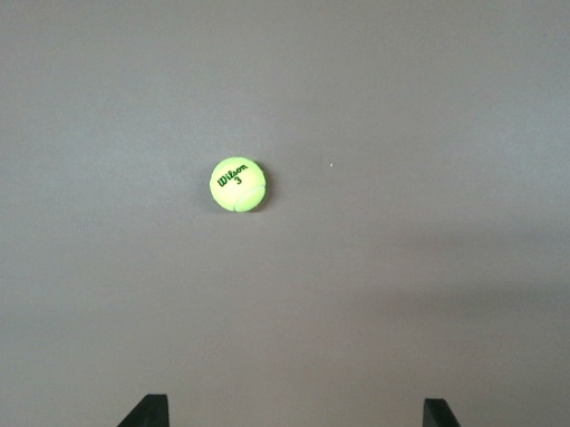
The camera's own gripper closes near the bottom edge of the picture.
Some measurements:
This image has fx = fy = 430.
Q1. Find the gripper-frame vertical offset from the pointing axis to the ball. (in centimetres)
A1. up: 12.0

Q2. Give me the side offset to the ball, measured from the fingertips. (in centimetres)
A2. left: 9.4

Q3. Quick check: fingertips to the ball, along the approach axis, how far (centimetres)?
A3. 36.5

